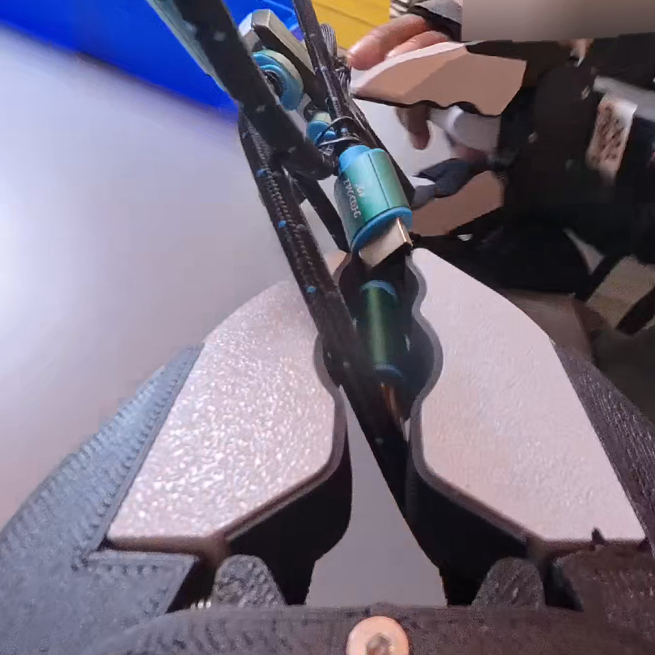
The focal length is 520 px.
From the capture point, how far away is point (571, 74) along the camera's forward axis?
25.2cm

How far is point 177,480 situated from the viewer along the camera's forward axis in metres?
0.075

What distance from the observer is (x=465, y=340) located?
0.094 metres

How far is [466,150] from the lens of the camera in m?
0.301

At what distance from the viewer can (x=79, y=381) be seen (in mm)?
253

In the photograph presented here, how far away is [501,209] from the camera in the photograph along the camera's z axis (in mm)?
285

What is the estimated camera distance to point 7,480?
217 millimetres

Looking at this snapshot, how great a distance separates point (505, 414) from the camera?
7.9 cm

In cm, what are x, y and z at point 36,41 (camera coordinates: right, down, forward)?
(-24.2, -24.7, 46.0)

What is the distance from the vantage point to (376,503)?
24.8 centimetres

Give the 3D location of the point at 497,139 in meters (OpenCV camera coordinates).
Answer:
(0.097, -0.107, 0.277)
